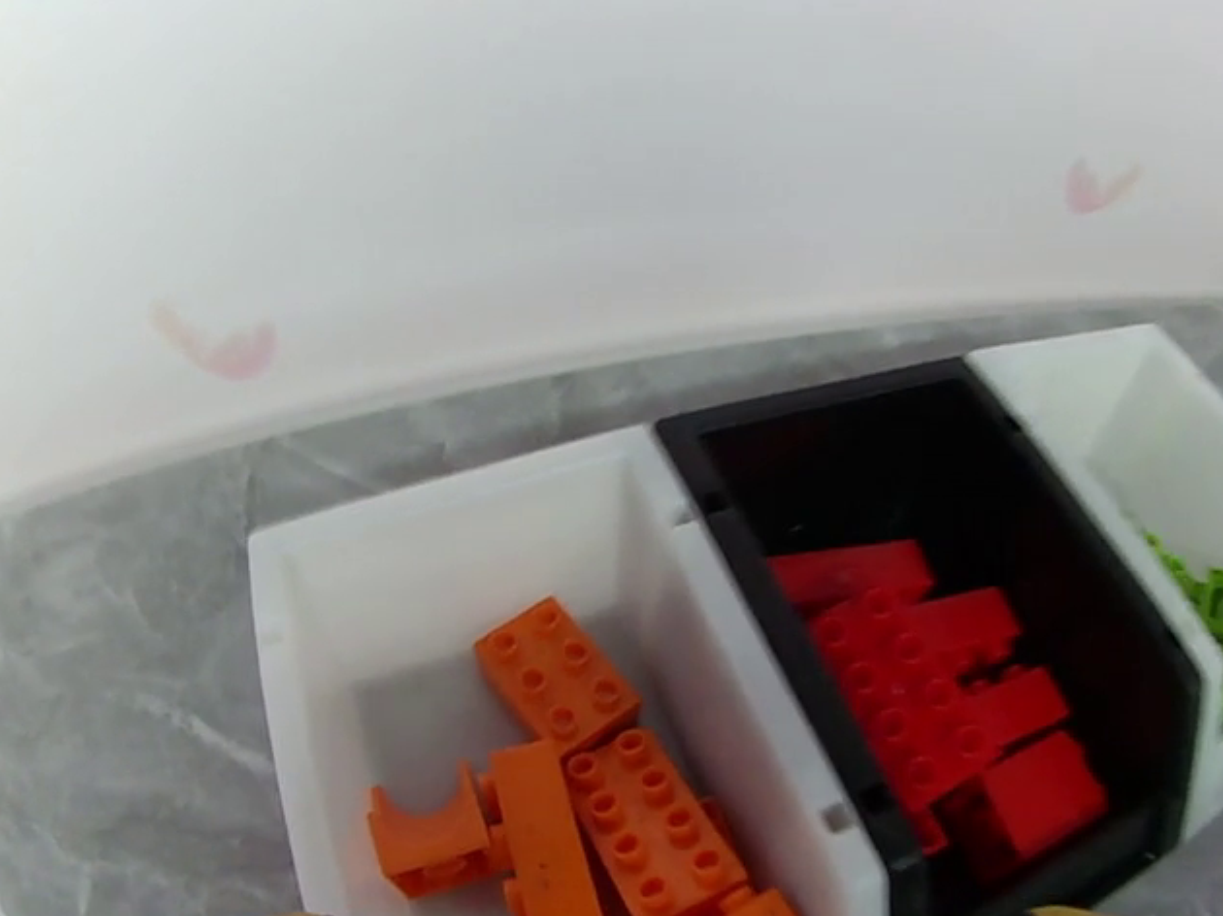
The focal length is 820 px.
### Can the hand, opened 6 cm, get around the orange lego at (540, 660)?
yes

